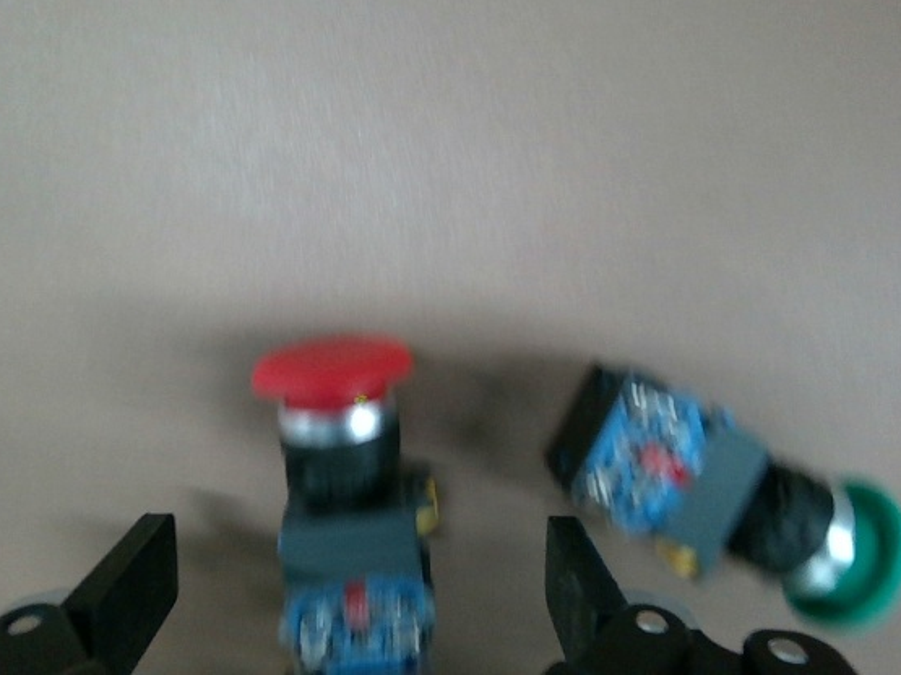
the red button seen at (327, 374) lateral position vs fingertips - Left: 0.7 cm.
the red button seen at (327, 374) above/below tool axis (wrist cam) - Up: 4.5 cm.
